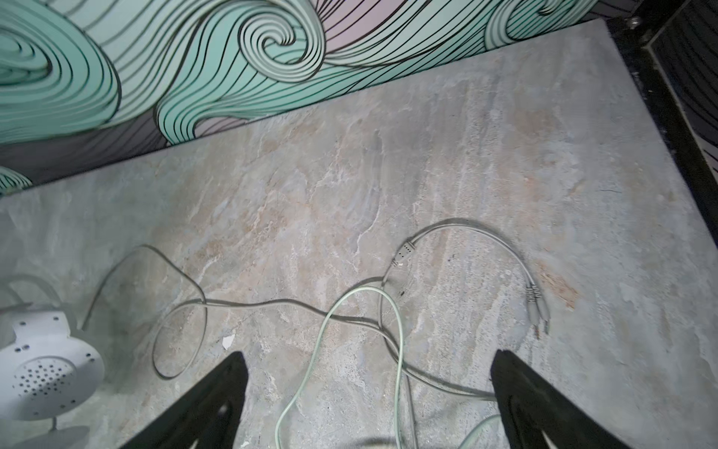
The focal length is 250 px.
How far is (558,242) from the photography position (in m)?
0.282

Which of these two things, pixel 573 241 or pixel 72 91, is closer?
pixel 573 241

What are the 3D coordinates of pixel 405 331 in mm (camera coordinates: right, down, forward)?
(42, 120, 294)

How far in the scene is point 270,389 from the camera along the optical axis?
310 millimetres

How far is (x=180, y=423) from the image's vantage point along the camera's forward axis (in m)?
0.067

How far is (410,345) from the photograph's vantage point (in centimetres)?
29.0

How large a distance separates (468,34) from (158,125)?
0.511 m

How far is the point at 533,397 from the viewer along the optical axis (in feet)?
0.219

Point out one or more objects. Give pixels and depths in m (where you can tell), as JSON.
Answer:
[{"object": "mint cable", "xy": [401, 333]}, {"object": "small white scrap", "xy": [229, 341], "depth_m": 0.337}, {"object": "white cable", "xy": [272, 304]}]

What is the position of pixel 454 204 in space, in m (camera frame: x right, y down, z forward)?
(0.107, -0.020, 0.317)

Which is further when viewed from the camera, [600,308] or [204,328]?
[204,328]

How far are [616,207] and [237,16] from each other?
478 millimetres

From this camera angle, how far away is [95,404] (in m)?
0.358

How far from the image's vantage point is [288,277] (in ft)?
1.118

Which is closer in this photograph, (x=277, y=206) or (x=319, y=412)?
(x=319, y=412)

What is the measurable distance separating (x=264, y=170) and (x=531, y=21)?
424 mm

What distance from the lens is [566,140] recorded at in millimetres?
307

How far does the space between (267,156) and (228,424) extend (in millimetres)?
364
